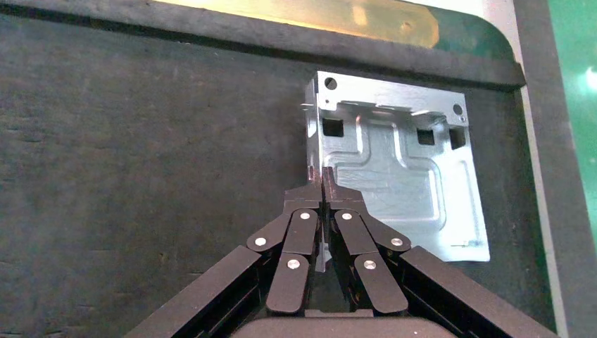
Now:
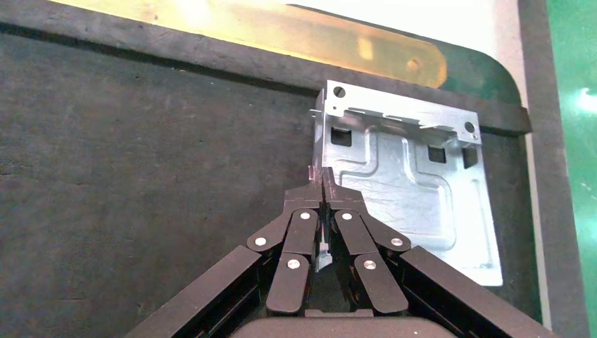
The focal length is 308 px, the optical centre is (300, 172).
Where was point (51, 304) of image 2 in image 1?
[83, 254]
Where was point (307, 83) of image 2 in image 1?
[305, 48]
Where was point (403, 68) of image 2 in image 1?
[396, 31]
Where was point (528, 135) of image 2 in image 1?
[524, 89]
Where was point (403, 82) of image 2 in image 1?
[397, 44]
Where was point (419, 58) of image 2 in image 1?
[412, 22]
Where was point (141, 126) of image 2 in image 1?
[153, 94]
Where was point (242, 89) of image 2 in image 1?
[244, 57]
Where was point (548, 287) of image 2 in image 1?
[549, 232]
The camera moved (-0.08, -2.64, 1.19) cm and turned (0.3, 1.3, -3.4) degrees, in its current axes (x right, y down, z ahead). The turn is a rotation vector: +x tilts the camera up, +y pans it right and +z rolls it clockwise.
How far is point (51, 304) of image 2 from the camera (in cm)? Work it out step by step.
Match in image 1: (83, 254)
Lens distortion: small
Without the rotation = (83, 254) rotated by (-0.3, -1.3, 3.4) degrees = (67, 244)
Disparity in y = 244 - 304 = -60 px
Pixels from centre = 244 - 172 = 72 px
Depth = (focal length * move down - pixels from centre * move ahead) / disparity = (308 * (-2.64) - 72 * 1.19) / (-60) = (-813.12 - 85.68) / (-60) = -898.8 / (-60) = 15.0 cm
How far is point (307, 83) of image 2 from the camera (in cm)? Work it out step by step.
Match in image 1: (305, 48)
Lens distortion: small
Without the rotation = (305, 48) rotated by (-0.3, -1.3, 3.4) degrees = (305, 50)
Disparity in y = 50 - 83 = -33 px
Pixels from centre = 50 - 172 = -122 px
Depth = (focal length * move down - pixels from centre * move ahead) / disparity = (308 * (-2.64) - (-122) * 1.19) / (-33) = (-813.12 - (-145.18)) / (-33) = -667.94 / (-33) = 20.2 cm
